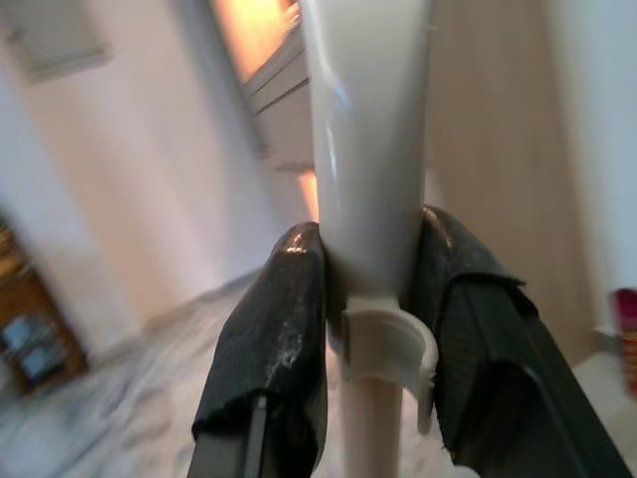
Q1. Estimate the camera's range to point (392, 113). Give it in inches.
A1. Close to 2.7 in.

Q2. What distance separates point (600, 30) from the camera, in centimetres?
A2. 88.7 cm.

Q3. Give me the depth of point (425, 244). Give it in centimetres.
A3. Somewhere near 7.3 cm.

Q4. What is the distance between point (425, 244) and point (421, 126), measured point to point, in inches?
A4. I get 0.8 in.

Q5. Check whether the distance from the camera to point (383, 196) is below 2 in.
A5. No

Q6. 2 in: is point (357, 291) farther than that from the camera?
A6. Yes

